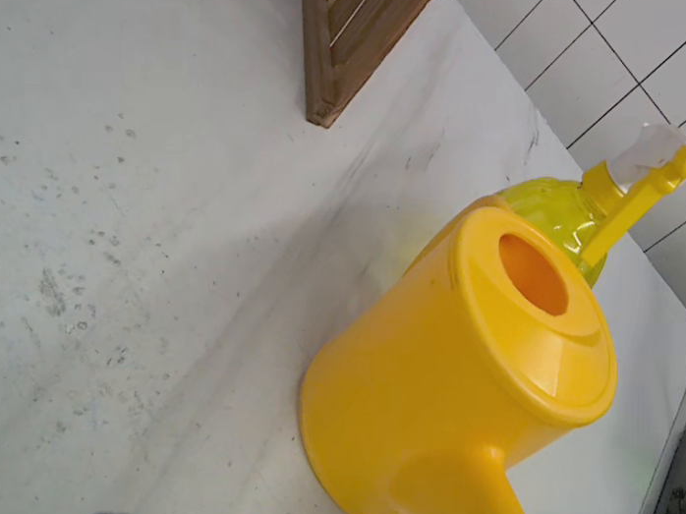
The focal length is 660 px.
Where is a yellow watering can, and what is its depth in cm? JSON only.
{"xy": [471, 369], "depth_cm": 24.5}
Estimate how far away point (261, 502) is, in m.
0.28
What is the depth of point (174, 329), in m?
0.29
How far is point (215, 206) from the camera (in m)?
0.35
